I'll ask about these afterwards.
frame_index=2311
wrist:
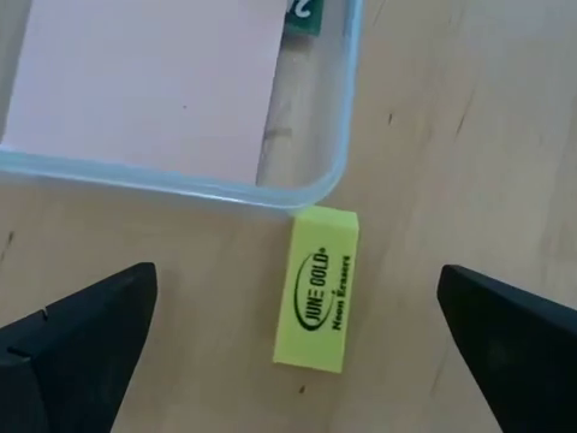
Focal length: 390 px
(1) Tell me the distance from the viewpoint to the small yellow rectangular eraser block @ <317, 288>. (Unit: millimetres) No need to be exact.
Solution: 120
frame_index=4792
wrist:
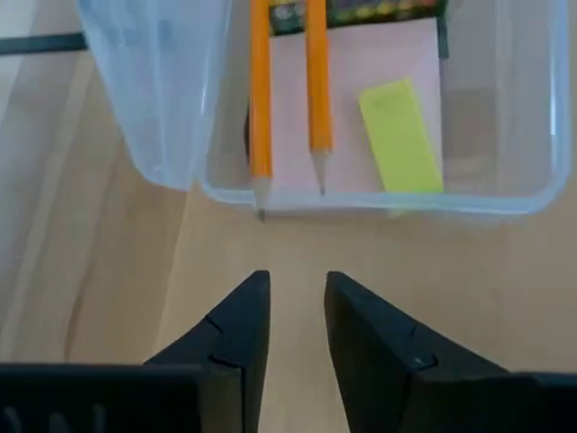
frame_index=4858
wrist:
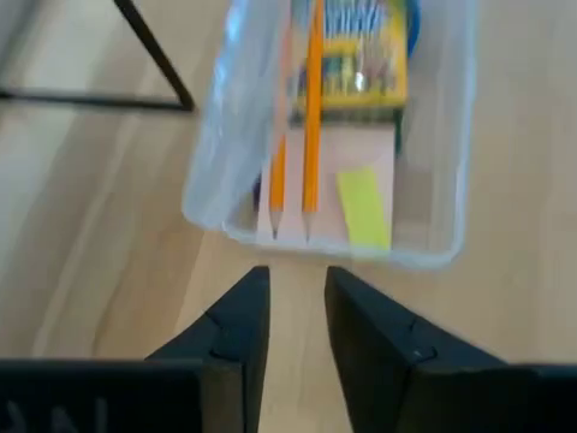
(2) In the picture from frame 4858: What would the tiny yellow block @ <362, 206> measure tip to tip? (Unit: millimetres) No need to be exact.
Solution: 48
